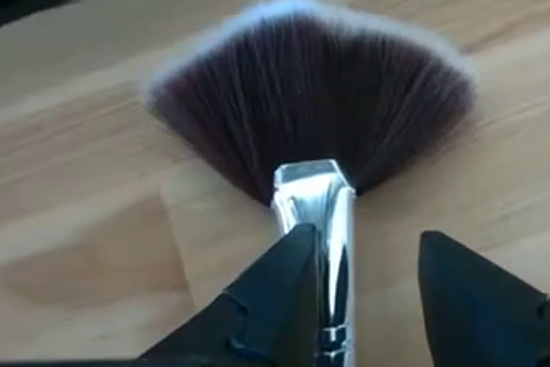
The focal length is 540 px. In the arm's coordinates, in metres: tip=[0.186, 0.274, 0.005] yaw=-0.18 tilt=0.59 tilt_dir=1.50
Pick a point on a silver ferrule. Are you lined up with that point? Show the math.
Silver ferrule: at (322, 210)
Spot straight below the gripper: (372, 251)
Error right in the image ≈ -0.010 m
Error up in the image ≈ 0.007 m
Image right, in the arm's axes = (cos(yaw), sin(yaw)) = (cos(-0.18), sin(-0.18)) = (0.984, -0.179)
Image up, in the arm's axes = (-sin(yaw), cos(yaw)) = (0.179, 0.984)
Move = error right × image right + error up × image up = -0.010 × (0.984, -0.179) + 0.007 × (0.179, 0.984) = (-0.009, 0.009) m
Target = tip + move = (0.186, 0.274) + (-0.009, 0.009) = (0.177, 0.283) m
Length of the move = √((-0.009)² + 0.009²) = 0.013 m
Lined up (within 0.02 m)? 0.013 < 0.02, so yes
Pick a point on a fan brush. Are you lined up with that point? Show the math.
Fan brush: at (316, 104)
Spot straight below the gripper: (372, 251)
Error right in the image ≈ -0.011 m
Error up in the image ≈ 0.028 m
Image right, in the arm's axes = (cos(yaw), sin(yaw)) = (cos(-0.18), sin(-0.18)) = (0.984, -0.179)
Image up, in the arm's axes = (-sin(yaw), cos(yaw)) = (0.179, 0.984)
Move = error right × image right + error up × image up = -0.011 × (0.984, -0.179) + 0.028 × (0.179, 0.984) = (-0.006, 0.030) m
Target = tip + move = (0.186, 0.274) + (-0.006, 0.030) = (0.180, 0.304) m
Length of the move = √((-0.006)² + 0.030²) = 0.031 m
Lined up (within 0.02 m)? 0.031 ≥ 0.02, so no
